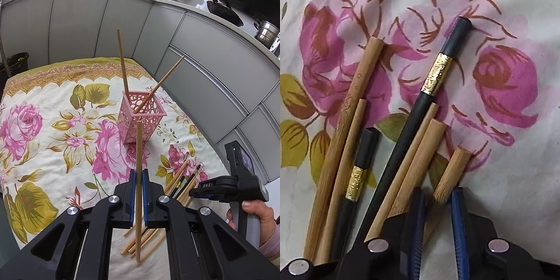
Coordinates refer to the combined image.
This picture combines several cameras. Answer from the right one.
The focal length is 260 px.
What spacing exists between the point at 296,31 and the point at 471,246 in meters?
0.157

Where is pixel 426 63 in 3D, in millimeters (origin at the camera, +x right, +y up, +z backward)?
(3, 38, -124)

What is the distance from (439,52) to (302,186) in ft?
0.376

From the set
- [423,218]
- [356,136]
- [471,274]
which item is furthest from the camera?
[356,136]

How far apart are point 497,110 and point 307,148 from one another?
111 mm

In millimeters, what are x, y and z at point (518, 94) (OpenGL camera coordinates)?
(46, 21, -112)

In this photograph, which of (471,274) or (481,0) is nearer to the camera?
(471,274)

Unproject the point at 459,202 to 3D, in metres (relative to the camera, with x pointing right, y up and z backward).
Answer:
(0.017, -0.027, -0.110)

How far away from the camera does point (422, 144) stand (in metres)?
0.122

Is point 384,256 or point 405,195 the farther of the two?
point 405,195

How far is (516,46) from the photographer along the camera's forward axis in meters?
0.111

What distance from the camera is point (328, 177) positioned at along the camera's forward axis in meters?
0.140

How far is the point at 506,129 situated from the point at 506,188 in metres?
0.029

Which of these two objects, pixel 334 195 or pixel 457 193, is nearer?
pixel 457 193

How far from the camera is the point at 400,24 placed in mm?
125

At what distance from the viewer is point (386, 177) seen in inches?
5.14

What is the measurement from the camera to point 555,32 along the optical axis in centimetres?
10.4

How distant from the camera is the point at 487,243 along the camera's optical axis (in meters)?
0.082

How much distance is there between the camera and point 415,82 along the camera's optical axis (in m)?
0.126

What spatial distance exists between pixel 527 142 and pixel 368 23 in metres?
0.104

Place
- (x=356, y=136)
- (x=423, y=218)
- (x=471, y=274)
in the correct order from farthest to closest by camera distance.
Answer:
1. (x=356, y=136)
2. (x=423, y=218)
3. (x=471, y=274)

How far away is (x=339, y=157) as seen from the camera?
138mm

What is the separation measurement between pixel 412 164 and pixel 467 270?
0.062 metres
